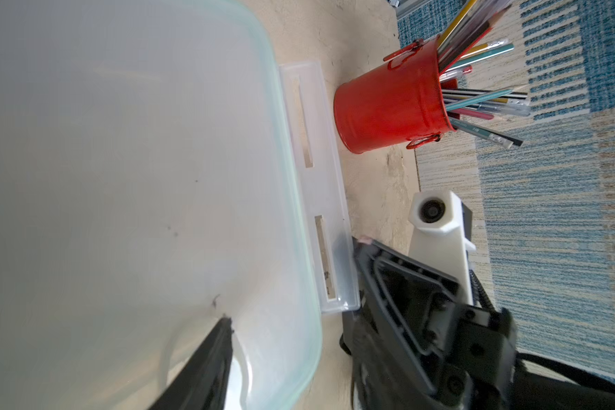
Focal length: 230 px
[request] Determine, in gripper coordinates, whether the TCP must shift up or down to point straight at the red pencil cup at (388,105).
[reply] up
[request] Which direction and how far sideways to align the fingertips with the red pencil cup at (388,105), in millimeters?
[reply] 102 mm right
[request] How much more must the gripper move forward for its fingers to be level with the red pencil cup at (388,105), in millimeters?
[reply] 201 mm
